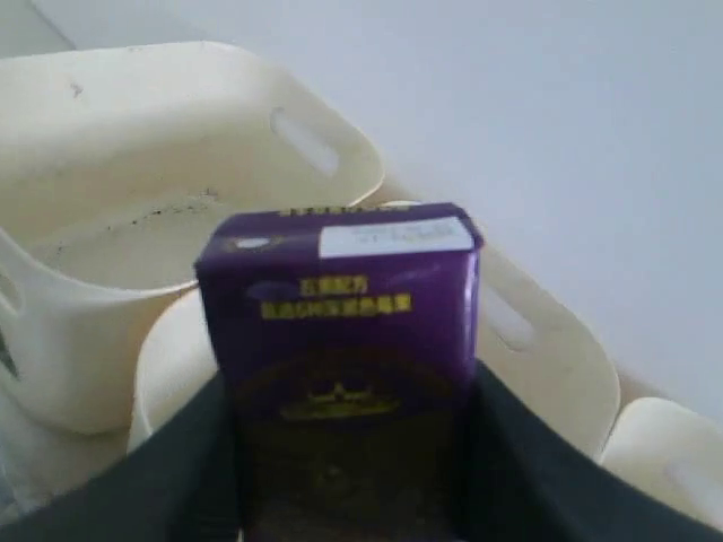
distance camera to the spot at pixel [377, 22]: 37 centimetres
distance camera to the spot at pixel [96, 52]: 35 centimetres
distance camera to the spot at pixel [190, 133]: 43 centimetres
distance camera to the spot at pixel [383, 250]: 8 centimetres
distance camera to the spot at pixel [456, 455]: 10 centimetres
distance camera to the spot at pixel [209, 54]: 41 centimetres
